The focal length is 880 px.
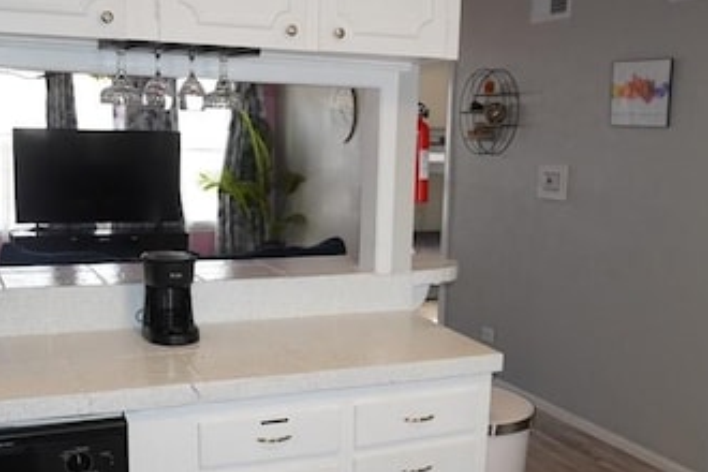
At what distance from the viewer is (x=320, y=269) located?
3.11 metres

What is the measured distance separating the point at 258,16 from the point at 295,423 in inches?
44.2

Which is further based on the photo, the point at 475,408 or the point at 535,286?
the point at 535,286

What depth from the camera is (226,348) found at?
2553 mm

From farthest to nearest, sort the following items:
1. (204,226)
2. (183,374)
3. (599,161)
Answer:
(599,161)
(204,226)
(183,374)

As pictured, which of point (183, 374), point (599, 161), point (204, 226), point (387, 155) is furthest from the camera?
point (599, 161)

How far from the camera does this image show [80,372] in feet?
7.43

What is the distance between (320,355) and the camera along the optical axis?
250cm

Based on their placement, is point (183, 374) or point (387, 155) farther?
point (387, 155)

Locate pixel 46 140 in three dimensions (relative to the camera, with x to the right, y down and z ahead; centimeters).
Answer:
(-114, -35, 328)

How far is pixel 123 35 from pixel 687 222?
271 centimetres

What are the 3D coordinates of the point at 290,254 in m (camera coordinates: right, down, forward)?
(-0.27, 0.08, 3.68)

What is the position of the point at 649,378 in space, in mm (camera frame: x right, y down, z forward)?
(1432, 694, 4209)

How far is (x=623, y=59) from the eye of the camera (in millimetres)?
4309

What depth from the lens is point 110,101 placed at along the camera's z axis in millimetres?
2558

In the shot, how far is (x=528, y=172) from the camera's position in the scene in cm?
496

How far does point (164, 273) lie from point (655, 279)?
257 cm

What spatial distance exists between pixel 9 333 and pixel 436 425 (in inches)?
51.3

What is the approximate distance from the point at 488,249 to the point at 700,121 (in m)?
1.73

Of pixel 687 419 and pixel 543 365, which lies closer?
pixel 687 419

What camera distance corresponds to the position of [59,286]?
268 centimetres

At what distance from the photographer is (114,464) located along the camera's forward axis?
2.13 m

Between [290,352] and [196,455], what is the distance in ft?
1.39
